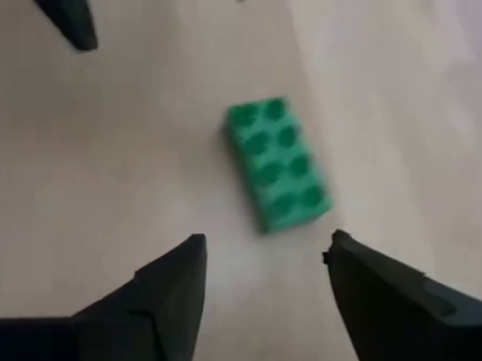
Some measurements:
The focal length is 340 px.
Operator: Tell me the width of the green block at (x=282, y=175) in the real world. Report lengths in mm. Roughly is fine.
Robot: 33 mm
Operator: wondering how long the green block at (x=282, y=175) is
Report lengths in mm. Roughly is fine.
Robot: 63 mm
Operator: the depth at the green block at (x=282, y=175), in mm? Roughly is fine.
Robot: 156 mm
